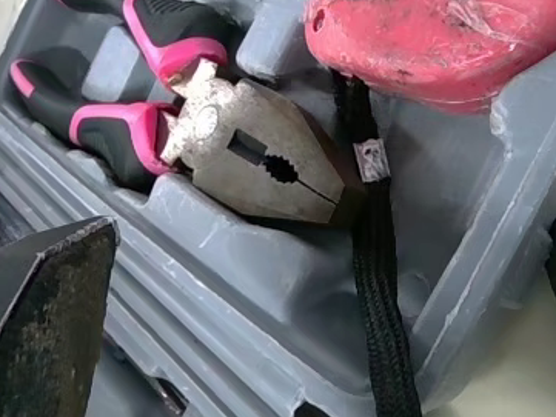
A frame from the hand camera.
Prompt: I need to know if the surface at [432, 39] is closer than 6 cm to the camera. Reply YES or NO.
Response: NO

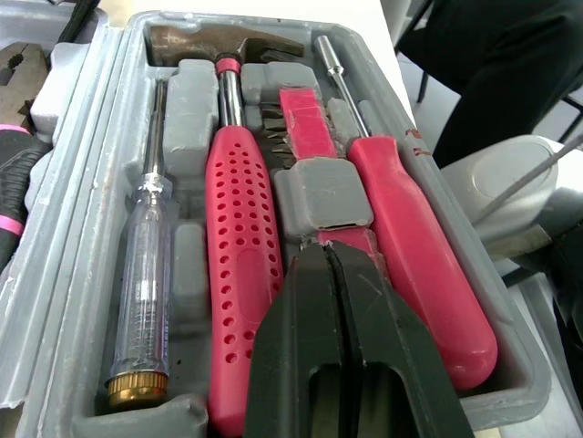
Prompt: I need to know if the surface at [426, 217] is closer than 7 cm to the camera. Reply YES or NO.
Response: NO

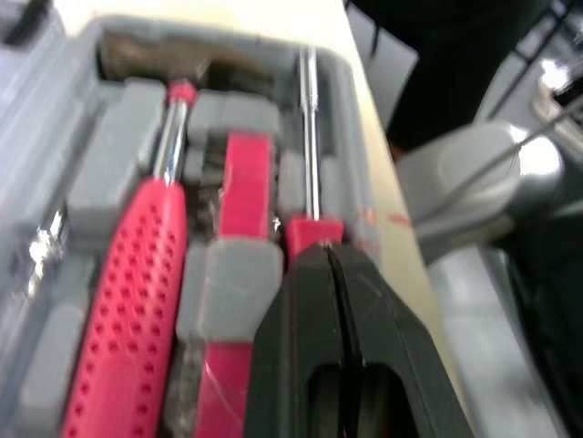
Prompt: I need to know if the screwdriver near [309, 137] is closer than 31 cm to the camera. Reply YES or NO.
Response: YES

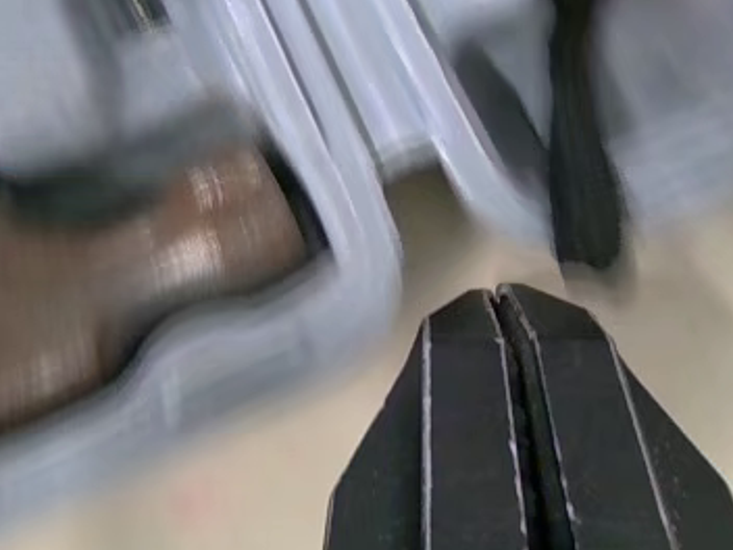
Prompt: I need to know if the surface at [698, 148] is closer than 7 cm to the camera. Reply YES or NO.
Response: NO

